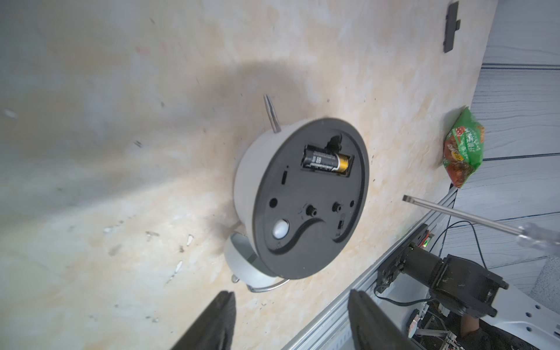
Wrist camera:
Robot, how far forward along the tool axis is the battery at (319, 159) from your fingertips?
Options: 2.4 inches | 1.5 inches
2.4 inches
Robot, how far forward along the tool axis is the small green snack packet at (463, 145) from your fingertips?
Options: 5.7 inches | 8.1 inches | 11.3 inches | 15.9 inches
11.3 inches
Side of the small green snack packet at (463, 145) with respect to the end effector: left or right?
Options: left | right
right
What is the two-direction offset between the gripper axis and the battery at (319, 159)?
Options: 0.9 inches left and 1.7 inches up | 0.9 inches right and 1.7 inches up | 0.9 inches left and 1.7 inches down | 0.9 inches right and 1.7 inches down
0.9 inches right and 1.7 inches up
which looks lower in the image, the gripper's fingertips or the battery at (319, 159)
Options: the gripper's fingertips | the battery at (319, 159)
the gripper's fingertips
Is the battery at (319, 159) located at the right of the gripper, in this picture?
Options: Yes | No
Yes
